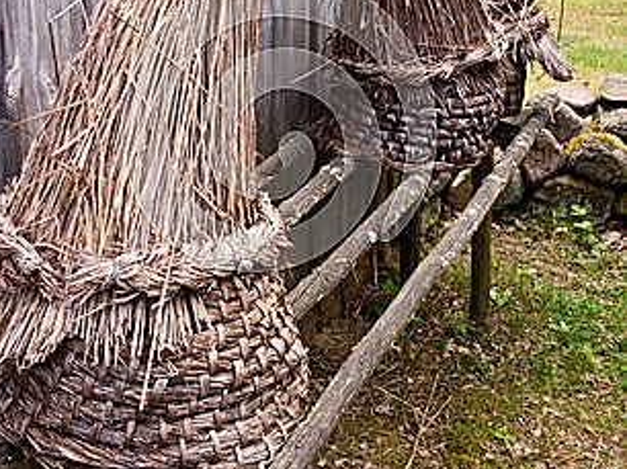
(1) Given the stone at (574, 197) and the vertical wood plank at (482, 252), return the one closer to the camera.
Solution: The vertical wood plank.
